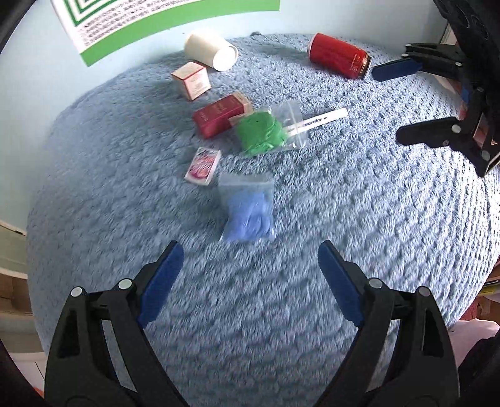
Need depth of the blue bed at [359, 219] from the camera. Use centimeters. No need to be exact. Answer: Estimated at 18 centimeters.
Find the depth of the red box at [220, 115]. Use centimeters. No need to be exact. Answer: It's roughly 21 centimeters from the lens.
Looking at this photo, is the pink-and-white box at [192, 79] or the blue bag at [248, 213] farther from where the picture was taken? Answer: That's the pink-and-white box.
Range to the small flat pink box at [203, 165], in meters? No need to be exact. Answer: Looks like 0.21 meters.
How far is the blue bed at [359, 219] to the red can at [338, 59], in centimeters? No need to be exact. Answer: That's roughly 26 centimeters.
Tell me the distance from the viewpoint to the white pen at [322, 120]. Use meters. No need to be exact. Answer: Estimated at 0.22 meters.
